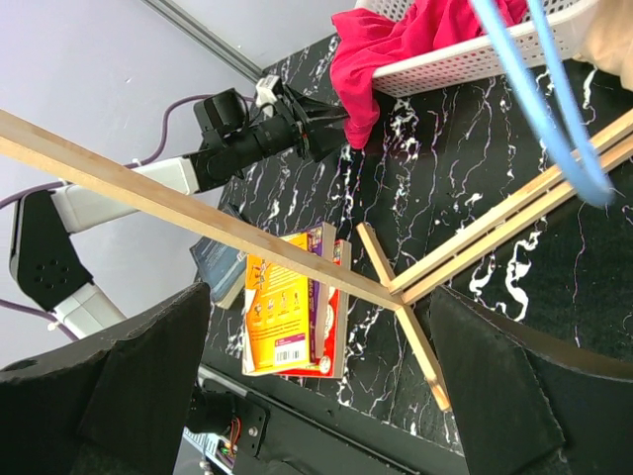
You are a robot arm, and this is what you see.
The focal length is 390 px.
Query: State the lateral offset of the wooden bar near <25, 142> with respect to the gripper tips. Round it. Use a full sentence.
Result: In the left-right direction, the wooden bar near <25, 142> is displaced from the claw by 6 in to the left.
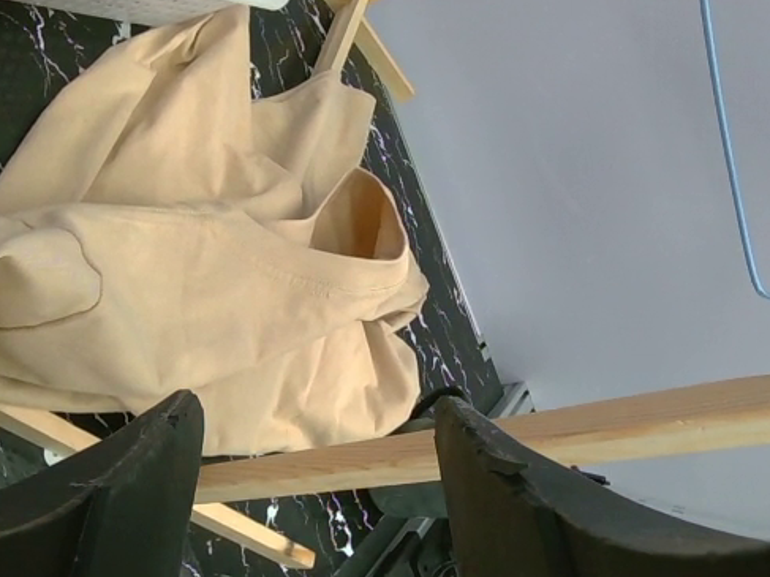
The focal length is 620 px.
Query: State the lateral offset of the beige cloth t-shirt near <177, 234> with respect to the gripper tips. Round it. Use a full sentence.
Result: In the left-right direction, the beige cloth t-shirt is displaced from the claw by 3 in to the left.
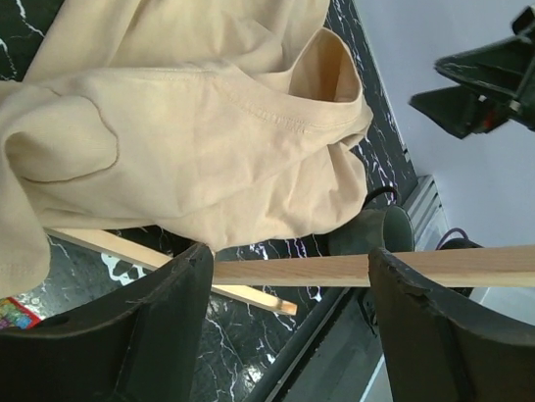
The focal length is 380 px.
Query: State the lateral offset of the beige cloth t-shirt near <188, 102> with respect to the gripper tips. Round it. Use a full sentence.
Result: In the left-right direction, the beige cloth t-shirt is displaced from the claw by 3 in to the left.
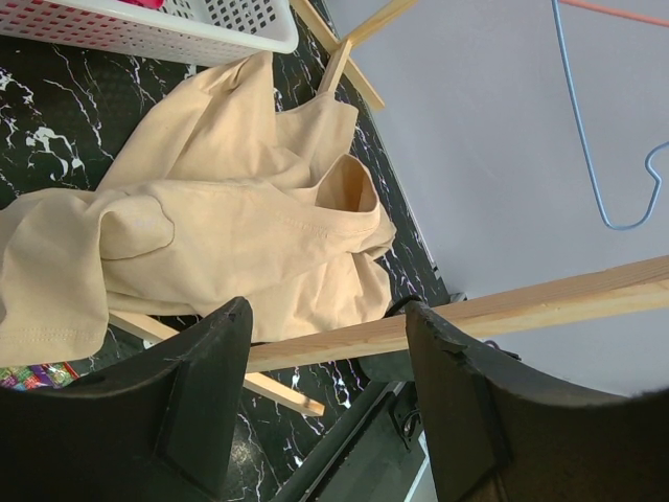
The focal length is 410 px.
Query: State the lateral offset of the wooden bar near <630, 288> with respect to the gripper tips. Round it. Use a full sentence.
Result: In the left-right direction, the wooden bar near <630, 288> is displaced from the claw by 5 in to the right.
